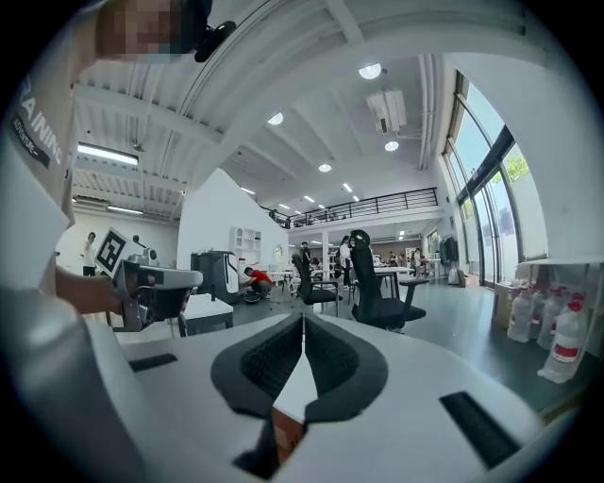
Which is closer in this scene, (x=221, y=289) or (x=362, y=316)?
(x=362, y=316)

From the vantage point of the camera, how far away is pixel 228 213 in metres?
3.79

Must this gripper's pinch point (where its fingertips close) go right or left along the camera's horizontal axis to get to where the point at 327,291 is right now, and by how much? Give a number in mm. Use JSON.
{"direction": "right", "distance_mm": 309}

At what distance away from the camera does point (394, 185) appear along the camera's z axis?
5292 millimetres

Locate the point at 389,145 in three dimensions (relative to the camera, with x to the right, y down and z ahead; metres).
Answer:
(3.003, -3.432, 4.045)

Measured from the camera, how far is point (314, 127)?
454.7 centimetres

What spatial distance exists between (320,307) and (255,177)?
740.5cm

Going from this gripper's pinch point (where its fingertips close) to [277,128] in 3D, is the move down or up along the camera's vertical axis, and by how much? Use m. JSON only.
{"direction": "up", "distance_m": 4.438}

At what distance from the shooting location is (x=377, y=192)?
5.73 metres

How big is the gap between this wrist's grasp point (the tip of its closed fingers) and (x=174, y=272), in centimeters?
19.5

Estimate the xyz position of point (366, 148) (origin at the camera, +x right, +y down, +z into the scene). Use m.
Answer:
(2.700, -4.084, 5.257)

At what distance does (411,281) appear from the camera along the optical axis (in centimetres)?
87.8

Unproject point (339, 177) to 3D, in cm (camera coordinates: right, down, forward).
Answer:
(169.9, -315.5, 649.6)

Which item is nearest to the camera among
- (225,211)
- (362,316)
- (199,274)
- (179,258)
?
(199,274)

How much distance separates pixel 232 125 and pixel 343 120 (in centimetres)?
462.1

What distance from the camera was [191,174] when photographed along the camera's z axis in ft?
7.58

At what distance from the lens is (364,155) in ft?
18.63

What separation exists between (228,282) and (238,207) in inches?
100.98

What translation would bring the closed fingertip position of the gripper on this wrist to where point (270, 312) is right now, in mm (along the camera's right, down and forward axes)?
(-570, 1142, 2149)

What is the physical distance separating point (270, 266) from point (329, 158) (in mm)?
5638

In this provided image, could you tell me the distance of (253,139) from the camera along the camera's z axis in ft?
16.18

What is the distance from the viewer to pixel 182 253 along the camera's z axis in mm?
2270

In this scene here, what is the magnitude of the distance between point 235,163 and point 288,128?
3122 mm

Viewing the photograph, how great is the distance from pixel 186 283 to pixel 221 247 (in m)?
3.75

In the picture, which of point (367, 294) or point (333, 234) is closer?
point (367, 294)

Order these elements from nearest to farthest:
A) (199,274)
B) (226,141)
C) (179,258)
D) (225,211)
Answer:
(199,274) → (226,141) → (179,258) → (225,211)

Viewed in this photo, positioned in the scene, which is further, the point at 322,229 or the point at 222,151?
the point at 322,229
